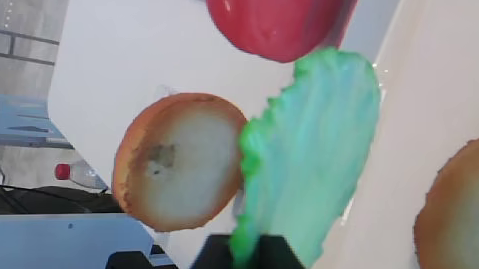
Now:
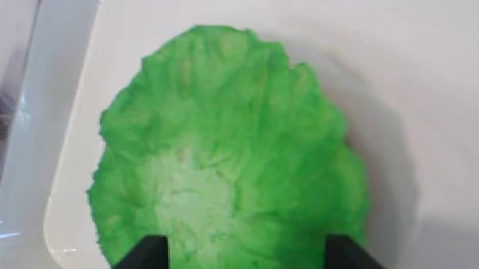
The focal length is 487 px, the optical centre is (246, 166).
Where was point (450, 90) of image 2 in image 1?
out of view
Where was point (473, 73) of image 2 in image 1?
out of view
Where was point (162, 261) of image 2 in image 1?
on the gripper
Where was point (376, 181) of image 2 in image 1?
out of view
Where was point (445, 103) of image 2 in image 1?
out of view
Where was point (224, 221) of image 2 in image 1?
out of view
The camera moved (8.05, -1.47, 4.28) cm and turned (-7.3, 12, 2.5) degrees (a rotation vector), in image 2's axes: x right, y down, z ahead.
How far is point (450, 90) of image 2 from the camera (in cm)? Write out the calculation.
In image 1: out of view, so can't triangulate
Depth ≈ 14.3 cm
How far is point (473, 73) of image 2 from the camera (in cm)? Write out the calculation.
In image 1: out of view, so can't triangulate
Depth ≈ 13.9 cm
